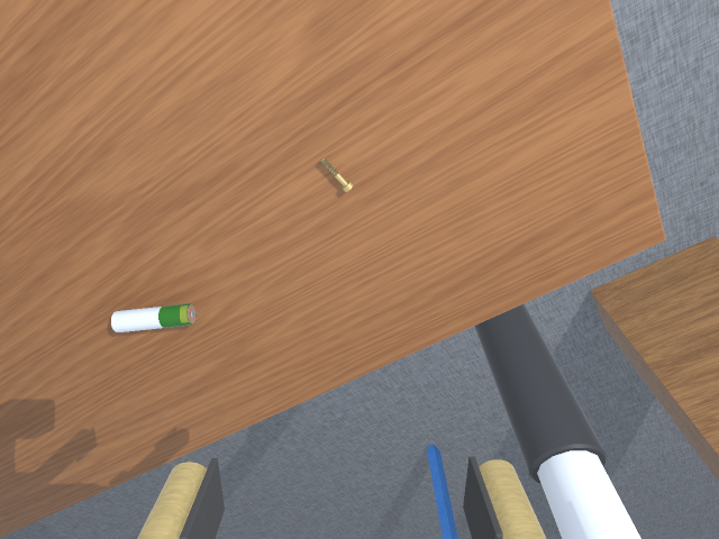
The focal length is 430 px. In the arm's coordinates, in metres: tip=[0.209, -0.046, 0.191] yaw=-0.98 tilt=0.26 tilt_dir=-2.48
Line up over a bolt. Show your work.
Bolt: pixel (337, 175)
Going straight down, the gripper lands at: (343, 188)
Error right in the image ≈ -0.003 m
Error up in the image ≈ 0.009 m
Image right, in the arm's axes = (cos(yaw), sin(yaw)) = (cos(-0.98), sin(-0.98)) = (0.557, -0.830)
Image up, in the arm's axes = (-sin(yaw), cos(yaw)) = (0.830, 0.557)
Move = error right × image right + error up × image up = -0.003 × (0.557, -0.830) + 0.009 × (0.830, 0.557) = (0.006, 0.008) m
New position = tip + move = (0.209, -0.046) + (0.006, 0.008) = (0.215, -0.038) m
Length of the move = √(0.006² + 0.008²) = 0.010 m
Lined up before moving (within 0.02 m)? 0.010 < 0.02, so yes
